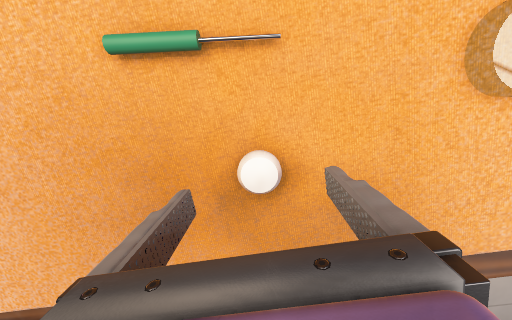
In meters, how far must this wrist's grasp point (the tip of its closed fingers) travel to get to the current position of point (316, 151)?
0.076

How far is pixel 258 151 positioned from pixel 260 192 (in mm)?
40

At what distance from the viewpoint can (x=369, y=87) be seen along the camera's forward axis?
0.203 m

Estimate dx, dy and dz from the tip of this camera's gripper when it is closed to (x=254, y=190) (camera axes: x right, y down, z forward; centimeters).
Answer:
(-0.3, 0.4, 3.3)

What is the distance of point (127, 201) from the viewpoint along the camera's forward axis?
0.240 metres

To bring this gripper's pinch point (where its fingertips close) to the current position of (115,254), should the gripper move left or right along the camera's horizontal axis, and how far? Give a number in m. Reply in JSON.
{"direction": "left", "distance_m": 0.069}

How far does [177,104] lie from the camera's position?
212 mm

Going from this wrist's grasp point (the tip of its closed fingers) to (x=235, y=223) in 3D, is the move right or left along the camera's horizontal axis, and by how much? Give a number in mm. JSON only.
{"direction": "left", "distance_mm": 24}

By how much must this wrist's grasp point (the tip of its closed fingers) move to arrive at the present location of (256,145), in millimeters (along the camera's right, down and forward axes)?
(-1, -41, 36)

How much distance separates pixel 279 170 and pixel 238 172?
0.131 ft

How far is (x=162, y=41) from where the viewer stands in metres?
0.185

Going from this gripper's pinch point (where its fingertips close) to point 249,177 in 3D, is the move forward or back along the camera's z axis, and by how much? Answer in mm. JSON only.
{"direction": "forward", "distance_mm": 28}

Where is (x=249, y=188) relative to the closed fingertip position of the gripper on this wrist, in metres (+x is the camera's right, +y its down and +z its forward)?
(-0.008, 0.002, 0.033)

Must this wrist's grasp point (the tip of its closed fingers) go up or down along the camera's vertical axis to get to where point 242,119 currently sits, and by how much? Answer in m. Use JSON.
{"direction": "up", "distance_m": 0.065}

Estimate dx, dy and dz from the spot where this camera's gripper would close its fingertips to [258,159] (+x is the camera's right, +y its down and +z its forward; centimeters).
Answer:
(0.1, -2.7, 2.5)

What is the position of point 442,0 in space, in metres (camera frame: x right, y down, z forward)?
(0.155, -0.132, 0.184)

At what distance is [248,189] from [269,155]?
3.9 centimetres

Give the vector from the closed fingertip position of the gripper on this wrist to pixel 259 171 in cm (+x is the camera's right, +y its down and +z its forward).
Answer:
(0.2, -1.5, 2.6)

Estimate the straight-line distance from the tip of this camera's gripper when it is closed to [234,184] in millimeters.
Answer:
53

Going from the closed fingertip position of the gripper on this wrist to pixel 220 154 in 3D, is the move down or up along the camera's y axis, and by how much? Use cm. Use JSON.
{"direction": "up", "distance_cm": 3.2}
